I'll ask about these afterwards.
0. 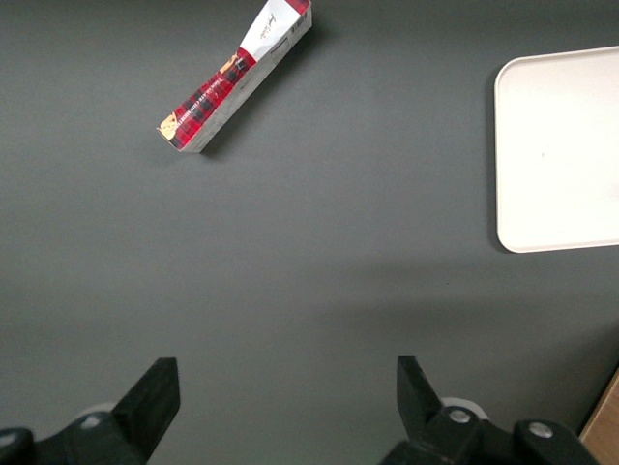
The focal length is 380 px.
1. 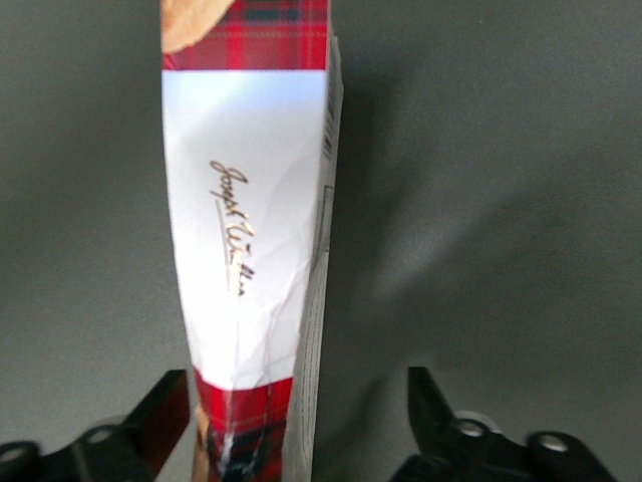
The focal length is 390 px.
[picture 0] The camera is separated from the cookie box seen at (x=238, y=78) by 44.4 cm.
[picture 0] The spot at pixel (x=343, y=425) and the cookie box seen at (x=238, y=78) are 53.4 cm apart.
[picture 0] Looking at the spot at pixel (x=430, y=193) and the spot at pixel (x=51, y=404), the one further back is the spot at pixel (x=51, y=404).
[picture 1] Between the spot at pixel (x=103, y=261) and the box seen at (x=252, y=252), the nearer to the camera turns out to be the box seen at (x=252, y=252).
